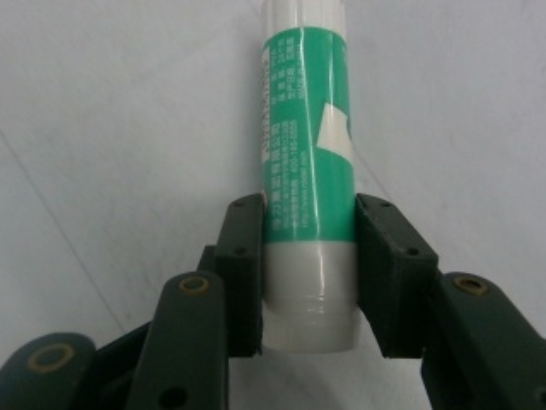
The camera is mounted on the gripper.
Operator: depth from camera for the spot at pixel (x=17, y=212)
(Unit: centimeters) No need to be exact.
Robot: 12cm
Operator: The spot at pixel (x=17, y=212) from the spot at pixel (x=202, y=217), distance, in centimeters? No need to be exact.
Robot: 6cm
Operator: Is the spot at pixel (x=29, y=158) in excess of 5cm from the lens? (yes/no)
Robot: yes
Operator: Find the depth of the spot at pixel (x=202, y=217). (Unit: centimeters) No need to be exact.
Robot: 12cm
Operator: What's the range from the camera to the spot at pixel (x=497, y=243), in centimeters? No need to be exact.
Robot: 12cm
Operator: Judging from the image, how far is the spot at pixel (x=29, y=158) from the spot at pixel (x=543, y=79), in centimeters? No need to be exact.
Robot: 18cm
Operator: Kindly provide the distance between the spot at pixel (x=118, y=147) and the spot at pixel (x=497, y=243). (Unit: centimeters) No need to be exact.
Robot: 13cm
